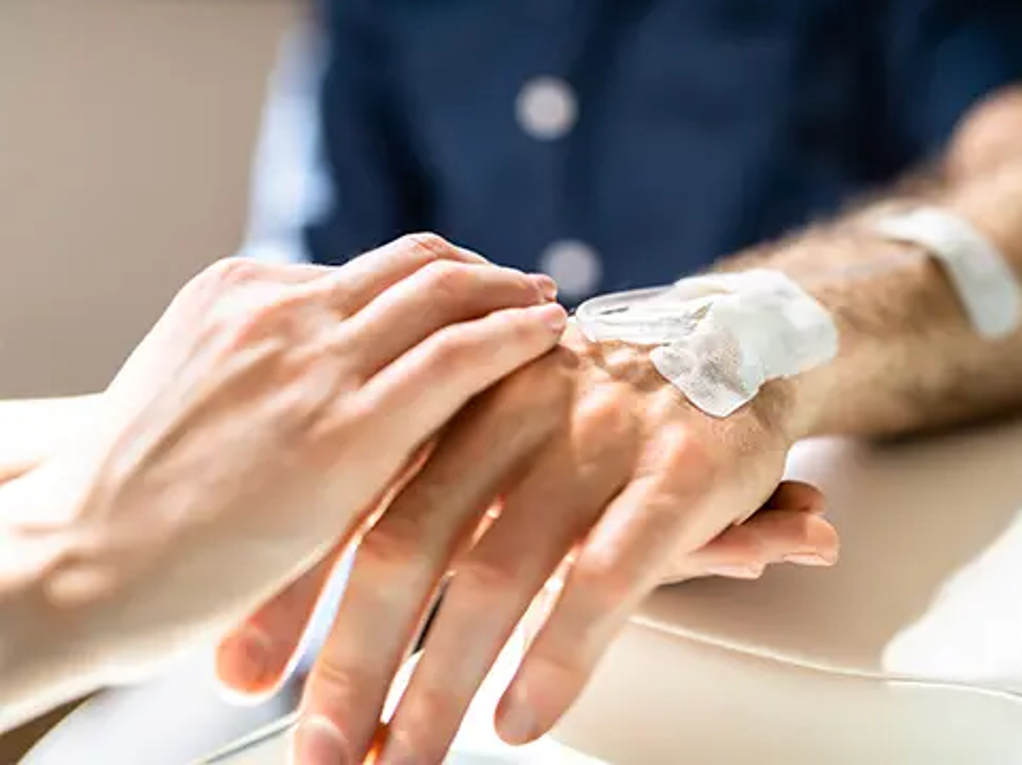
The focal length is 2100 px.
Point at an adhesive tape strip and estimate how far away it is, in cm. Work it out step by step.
Position in the image: (965, 266)
Edges: (910, 211), (1020, 324)
Size in the image = sqrt((1020 - 910)^2 + (324 - 211)^2) = 158 px
True size: about 6.0 cm
Depth = focal length * true size / size in the image = 2100 * 6.0 / 158 = 79.7 cm
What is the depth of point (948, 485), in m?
0.741
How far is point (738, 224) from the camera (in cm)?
113.3
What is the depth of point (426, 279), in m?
0.617
